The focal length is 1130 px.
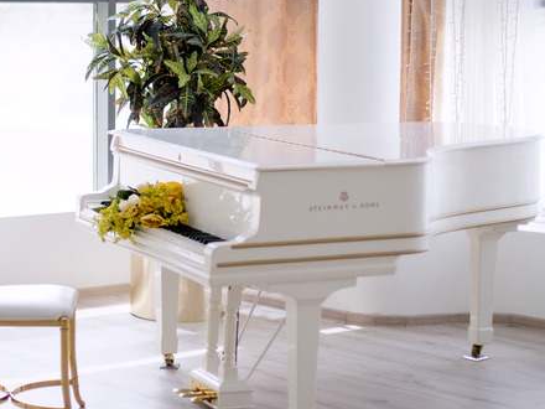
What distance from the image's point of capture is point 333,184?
12.3ft

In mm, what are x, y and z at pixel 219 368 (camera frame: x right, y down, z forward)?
(-207, 645, 4460)

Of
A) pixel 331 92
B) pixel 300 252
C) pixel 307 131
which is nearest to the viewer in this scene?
pixel 300 252

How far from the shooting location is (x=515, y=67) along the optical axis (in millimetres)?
6010

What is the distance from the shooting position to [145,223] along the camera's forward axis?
4175mm

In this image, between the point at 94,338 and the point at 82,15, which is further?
the point at 82,15

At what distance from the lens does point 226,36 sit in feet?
18.2

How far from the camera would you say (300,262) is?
3759 mm

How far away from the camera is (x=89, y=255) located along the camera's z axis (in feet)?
21.0

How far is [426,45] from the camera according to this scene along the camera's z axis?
6236 mm

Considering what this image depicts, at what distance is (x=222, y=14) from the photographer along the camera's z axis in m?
5.64

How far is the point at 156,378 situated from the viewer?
4873 mm

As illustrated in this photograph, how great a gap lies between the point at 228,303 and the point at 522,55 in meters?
2.52

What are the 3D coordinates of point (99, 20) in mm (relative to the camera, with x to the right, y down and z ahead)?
(-981, -1045, 6388)

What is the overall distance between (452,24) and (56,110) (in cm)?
231

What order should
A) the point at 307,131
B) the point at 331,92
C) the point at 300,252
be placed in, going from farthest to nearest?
the point at 331,92 → the point at 307,131 → the point at 300,252

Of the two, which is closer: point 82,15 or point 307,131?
point 307,131

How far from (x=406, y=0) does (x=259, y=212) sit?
2.86m

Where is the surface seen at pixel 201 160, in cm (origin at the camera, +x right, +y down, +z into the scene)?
(-25, -16, 403)

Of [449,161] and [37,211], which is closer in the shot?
[449,161]

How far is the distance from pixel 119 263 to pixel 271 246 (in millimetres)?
2943

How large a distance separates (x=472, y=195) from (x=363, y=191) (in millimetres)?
922

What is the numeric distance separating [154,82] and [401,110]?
1.56m
